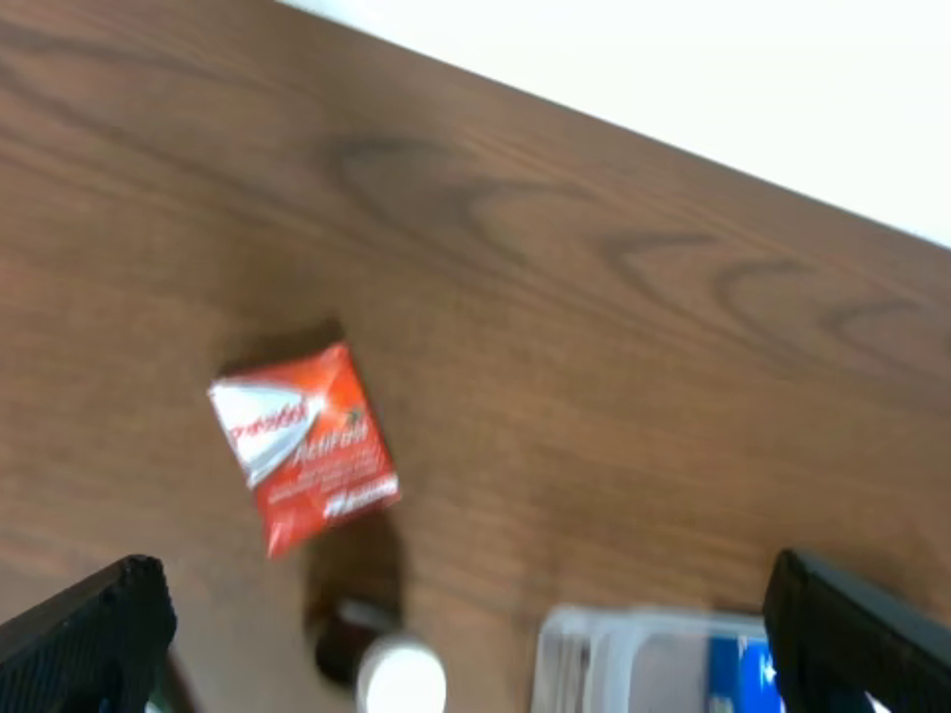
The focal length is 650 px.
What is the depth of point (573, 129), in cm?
45.8
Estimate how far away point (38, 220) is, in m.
0.331
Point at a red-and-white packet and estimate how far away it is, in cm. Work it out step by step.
Location: (292, 407)
Edges: (277, 366), (336, 523)
Size in the image = √((336 − 277)² + (523 − 366)²) = 168 px
Actual size ≈ 8.3 cm
Depth = focal length × actual size ÷ size in the image = 650 × 8.3 ÷ 168 = 32.1 cm
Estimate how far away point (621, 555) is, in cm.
39.2
